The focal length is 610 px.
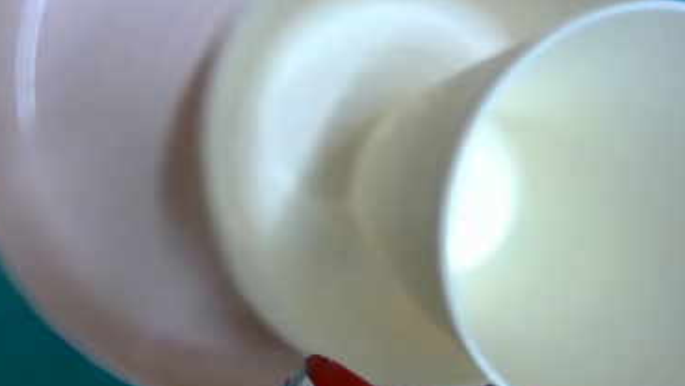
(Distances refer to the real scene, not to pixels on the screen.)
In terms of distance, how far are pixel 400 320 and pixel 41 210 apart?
0.365ft

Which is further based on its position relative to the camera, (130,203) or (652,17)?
(130,203)

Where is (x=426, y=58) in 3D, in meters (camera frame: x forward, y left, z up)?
(0.192, -0.025, 0.041)

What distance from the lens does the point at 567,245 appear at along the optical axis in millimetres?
172

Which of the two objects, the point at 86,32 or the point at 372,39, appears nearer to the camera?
the point at 86,32

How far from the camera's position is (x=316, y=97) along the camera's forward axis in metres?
0.184

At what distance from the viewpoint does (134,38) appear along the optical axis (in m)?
0.166

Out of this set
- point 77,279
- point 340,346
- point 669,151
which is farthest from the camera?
point 340,346

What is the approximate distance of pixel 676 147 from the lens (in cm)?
14.2

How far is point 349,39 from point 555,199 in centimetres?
7.6

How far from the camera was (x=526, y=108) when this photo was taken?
179 millimetres

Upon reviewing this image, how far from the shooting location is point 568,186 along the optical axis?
17.5cm

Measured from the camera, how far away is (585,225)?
6.61 inches

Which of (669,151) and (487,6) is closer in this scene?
(669,151)

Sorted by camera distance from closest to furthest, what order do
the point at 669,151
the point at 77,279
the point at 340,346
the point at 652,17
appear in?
the point at 652,17
the point at 669,151
the point at 77,279
the point at 340,346

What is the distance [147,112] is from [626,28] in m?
0.119

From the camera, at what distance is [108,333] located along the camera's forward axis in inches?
6.50

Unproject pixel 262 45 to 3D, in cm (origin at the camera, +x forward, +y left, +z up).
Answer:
(17.8, 2.4, 4.3)

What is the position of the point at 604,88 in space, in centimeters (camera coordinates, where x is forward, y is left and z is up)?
(15.0, -6.0, 2.4)

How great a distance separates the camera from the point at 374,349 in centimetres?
18.6

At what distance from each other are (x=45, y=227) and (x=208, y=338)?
58mm

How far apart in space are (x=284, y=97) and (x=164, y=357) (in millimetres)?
85

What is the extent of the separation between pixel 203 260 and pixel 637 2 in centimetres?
12.5
